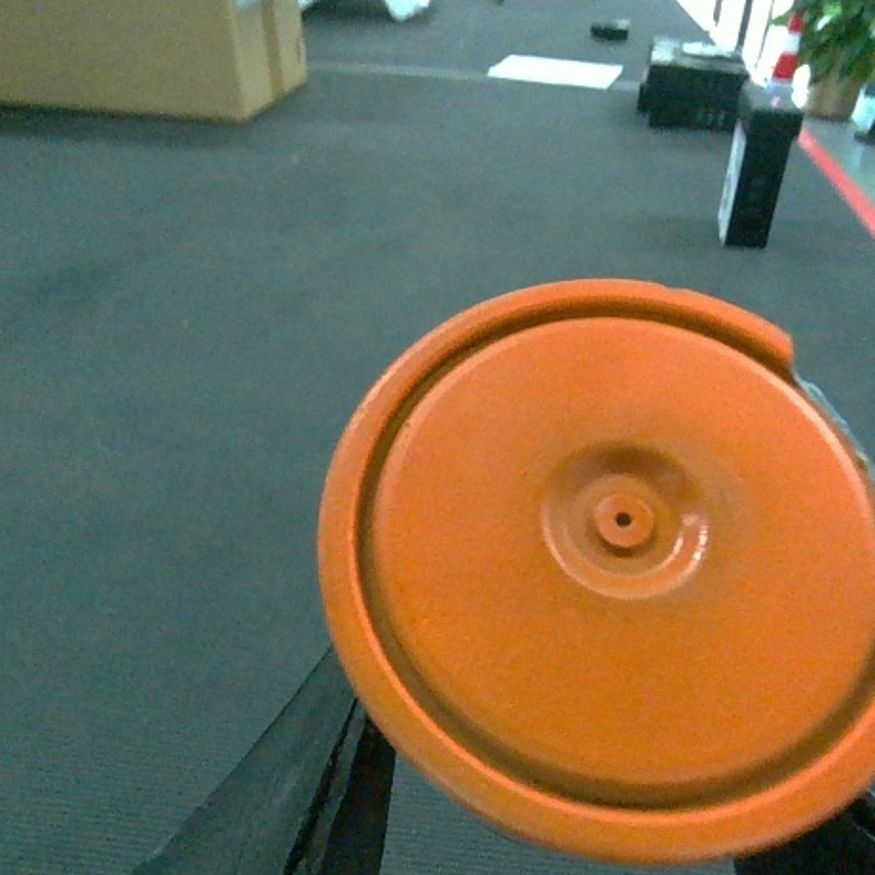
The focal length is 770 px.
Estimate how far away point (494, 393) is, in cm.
6.7
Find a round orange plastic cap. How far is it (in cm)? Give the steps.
Location: (606, 558)
Endpoints: (366, 705), (860, 458)
Size in the image = √((860 − 366)² + (705 − 458)²) = 552 px
Physical size ≈ 4.8 cm
Depth = focal length × physical size / size in the image = 770 × 4.8 / 552 = 6.7 cm
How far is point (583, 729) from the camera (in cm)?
6.3
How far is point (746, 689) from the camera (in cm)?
6.4
